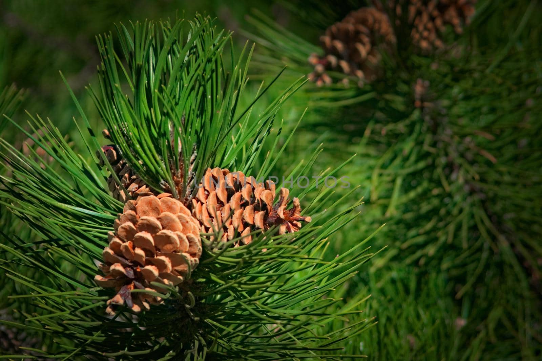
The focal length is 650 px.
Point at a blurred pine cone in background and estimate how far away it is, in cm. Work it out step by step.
Location: (353, 46)
Opposite edges: (312, 80), (387, 17)
Span in pixels = sqrt((387 - 312)^2 + (80 - 17)^2) = 98 px
Physical span ≈ 7.6 cm
Depth = focal length * physical span / span in pixels = 650 * 7.6 / 98 = 50.4 cm
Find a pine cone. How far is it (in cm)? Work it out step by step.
Location: (149, 249)
Opposite edges: (107, 312), (180, 202)
Span in pixels = sqrt((180 - 107)^2 + (312 - 202)^2) = 132 px
Physical span ≈ 6.1 cm
Depth = focal length * physical span / span in pixels = 650 * 6.1 / 132 = 30.0 cm
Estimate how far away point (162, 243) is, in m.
0.298
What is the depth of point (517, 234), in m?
0.510
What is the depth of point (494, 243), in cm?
52.1
